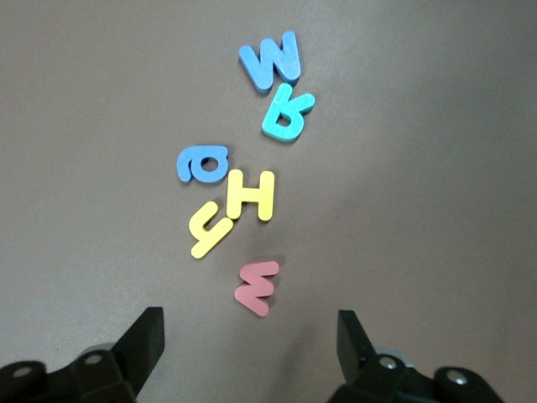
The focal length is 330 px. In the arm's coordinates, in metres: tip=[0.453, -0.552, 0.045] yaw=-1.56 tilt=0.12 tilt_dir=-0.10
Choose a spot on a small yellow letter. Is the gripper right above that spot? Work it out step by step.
Small yellow letter: at (209, 234)
Where the gripper would land: (254, 304)
Offset right in the image ≈ -0.029 m
Offset up in the image ≈ 0.045 m
Image right, in the arm's axes = (cos(yaw), sin(yaw)) = (cos(-1.56), sin(-1.56)) = (0.011, -1.000)
Image up, in the arm's axes = (-sin(yaw), cos(yaw)) = (1.000, 0.011)
Move = offset right × image right + offset up × image up = -0.029 × (0.011, -1.000) + 0.045 × (1.000, 0.011) = (0.045, 0.029) m
New position = tip + move = (0.453, -0.552) + (0.045, 0.029) = (0.498, -0.523) m
Distance to move = √(0.045² + 0.029²) = 0.054 m
Lined up (within 0.02 m)? 0.054 ≥ 0.02, so no
